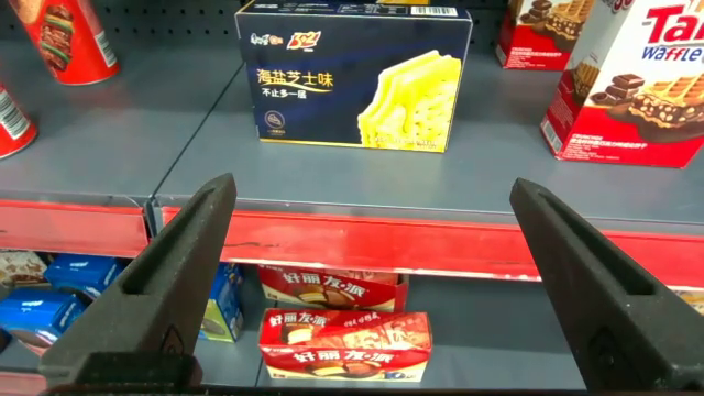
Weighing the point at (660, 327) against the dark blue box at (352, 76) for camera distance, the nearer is the point at (660, 327).
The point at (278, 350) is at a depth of 50.4 centimetres.
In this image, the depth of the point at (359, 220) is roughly 26.0 centimetres.
